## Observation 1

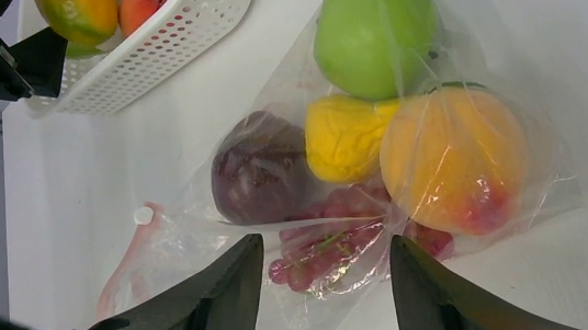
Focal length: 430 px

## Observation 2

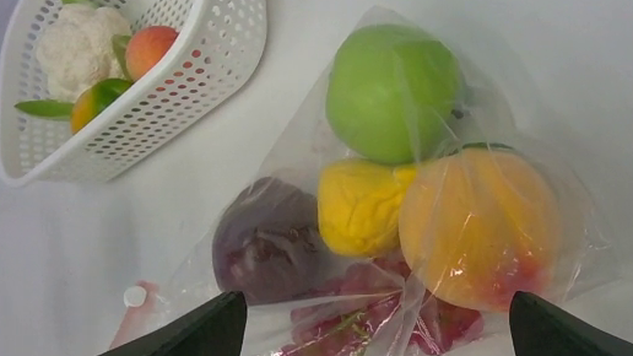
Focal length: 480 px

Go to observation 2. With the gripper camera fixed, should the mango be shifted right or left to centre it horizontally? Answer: left
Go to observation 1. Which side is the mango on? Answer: left
